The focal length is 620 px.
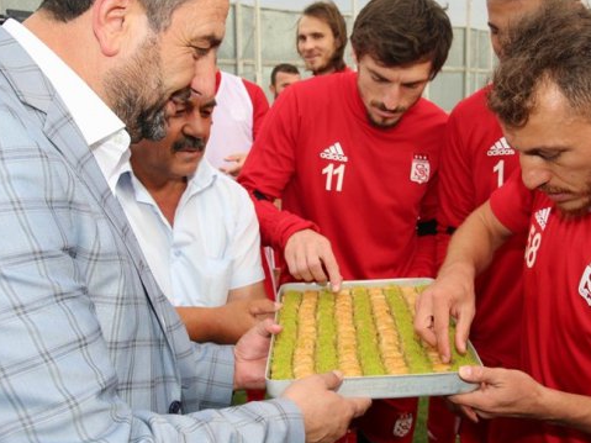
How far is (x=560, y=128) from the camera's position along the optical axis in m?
1.97

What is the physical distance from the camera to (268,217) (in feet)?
10.8

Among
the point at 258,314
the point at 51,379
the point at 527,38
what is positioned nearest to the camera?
the point at 51,379

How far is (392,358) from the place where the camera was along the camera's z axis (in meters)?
2.29

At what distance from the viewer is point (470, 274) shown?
2.59 meters

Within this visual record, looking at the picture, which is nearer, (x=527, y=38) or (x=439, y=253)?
(x=527, y=38)

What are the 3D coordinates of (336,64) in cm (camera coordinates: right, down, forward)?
(39, -148, 587)

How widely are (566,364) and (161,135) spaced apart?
1578mm

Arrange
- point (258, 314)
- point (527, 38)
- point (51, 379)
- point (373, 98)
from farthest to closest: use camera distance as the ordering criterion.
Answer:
point (373, 98)
point (258, 314)
point (527, 38)
point (51, 379)

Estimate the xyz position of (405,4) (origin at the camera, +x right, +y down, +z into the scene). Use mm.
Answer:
(564, -1113, 3162)

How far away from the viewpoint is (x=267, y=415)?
5.40ft

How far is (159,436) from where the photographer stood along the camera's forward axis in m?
1.46

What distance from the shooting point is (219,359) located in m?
2.26

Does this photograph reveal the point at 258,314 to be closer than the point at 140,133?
No

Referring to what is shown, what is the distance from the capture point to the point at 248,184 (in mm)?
3601

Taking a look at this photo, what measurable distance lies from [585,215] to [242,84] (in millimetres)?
3960

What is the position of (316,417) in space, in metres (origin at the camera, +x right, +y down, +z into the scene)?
(0.06, 0.55, 1.75)

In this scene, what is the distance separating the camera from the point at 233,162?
512cm

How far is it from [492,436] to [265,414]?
4.94ft

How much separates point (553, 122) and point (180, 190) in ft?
5.75

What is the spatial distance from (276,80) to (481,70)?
1131 cm

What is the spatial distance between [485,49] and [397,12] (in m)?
18.5

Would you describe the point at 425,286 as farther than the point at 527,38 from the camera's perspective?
Yes
